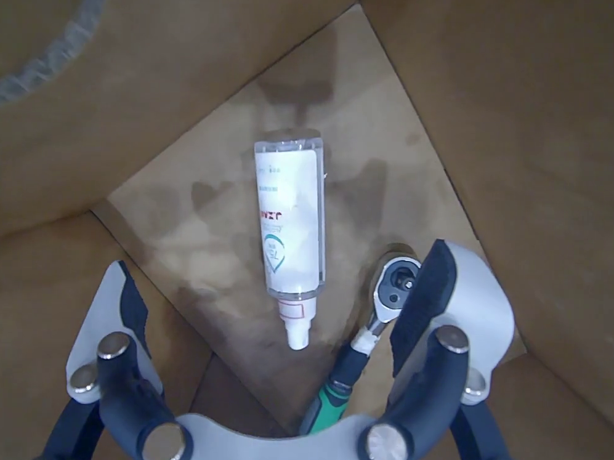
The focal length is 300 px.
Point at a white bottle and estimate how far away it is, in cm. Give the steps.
Position in the image: (290, 186)
Opposite edges: (262, 245), (324, 242)
Size in pixels = sqrt((324 - 262)^2 + (245 - 242)^2) = 62 px
True size: about 3.8 cm
Depth = focal length * true size / size in pixels = 300 * 3.8 / 62 = 18.4 cm
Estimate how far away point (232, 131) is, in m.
0.193
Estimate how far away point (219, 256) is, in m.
0.222
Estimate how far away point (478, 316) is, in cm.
7.9
